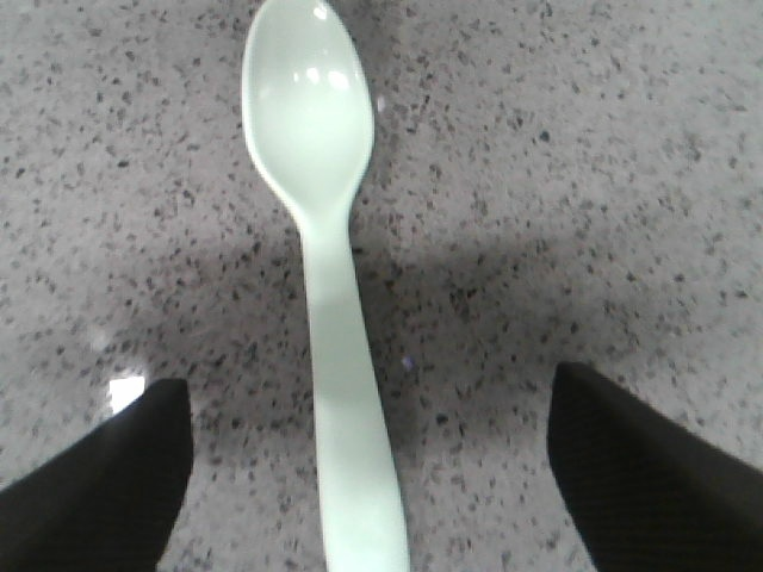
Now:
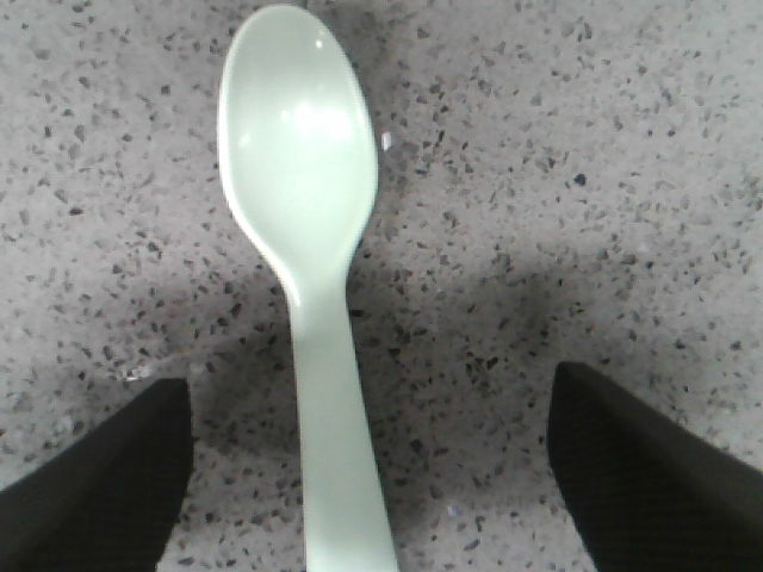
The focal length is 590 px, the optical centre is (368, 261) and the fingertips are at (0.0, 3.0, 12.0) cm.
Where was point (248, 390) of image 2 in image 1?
[267, 315]
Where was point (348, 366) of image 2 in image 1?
[352, 299]
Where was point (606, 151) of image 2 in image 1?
[566, 112]
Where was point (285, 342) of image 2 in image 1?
[298, 275]
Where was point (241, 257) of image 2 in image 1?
[261, 203]
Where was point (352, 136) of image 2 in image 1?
[351, 97]
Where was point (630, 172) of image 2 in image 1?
[586, 129]
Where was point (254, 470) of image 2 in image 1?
[272, 383]
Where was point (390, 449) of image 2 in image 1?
[386, 366]
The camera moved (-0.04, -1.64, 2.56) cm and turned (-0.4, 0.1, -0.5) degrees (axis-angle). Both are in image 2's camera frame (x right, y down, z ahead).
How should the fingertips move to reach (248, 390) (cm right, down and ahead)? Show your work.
In image 1: (267, 315)
Lens distortion: small
With the camera's turn undone = (267, 315) rotated by (0.4, -0.1, 0.5) degrees = (266, 310)
Shift in y = 310 − 390 = -80 px
Pixels from centre = 310 − 261 = 49 px
Depth = (focal length × move down − pixels from centre × move ahead) / shift = (590 × (-1.64) − 49 × 2.56) / (-80) = (-967.6 − 125.44) / (-80) = -1093.04 / (-80) = 13.7 cm
Right of the camera = (x − centre x) × depth / focal length = (248 − 368) × 13.7 / 590 = -2.8 cm
Down from the camera = (y − centre y) × depth / focal length = (390 − 261) × 13.7 / 590 = 3.0 cm
From the fingertips = (right, down, depth) − fingertips = (-2.8, 3.0, 13.7) − (0.0, 3.0, 12.0) = (-2.8, 0.0, 1.7) cm
Would closing now pinch that exact spot? no
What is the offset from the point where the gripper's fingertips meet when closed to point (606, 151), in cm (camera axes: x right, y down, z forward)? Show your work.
In image 1: (566, 112)
Lens distortion: small
With the camera's turn undone = (566, 112) rotated by (0.4, -0.1, 0.5) degrees = (567, 109)
Shift in y = 109 − 151 = -42 px
Pixels from centre = 109 − 261 = -152 px
Depth = (focal length × move down − pixels from centre × move ahead) / shift = (590 × (-1.64) − (-152) × 2.56) / (-42) = (-967.6 − (-389.12)) / (-42) = -578.48 / (-42) = 13.8 cm
Right of the camera = (x − centre x) × depth / focal length = (606 − 368) × 13.8 / 590 = 5.6 cm
Down from the camera = (y − centre y) × depth / focal length = (151 − 261) × 13.8 / 590 = -2.6 cm
From the fingertips = (right, down, depth) − fingertips = (5.6, -2.6, 13.8) − (0.0, 3.0, 12.0) = (5.6, -5.6, 1.8) cm
Would closing now pinch that exact spot? no
